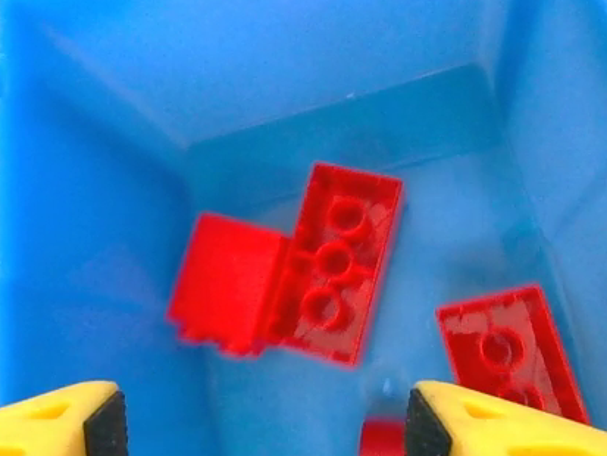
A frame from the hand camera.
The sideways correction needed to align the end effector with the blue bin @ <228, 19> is 11 millimeters to the left.
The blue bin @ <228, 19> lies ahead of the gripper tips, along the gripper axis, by 109 millimeters.
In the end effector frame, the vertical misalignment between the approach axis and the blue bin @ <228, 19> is 43 millimeters up.
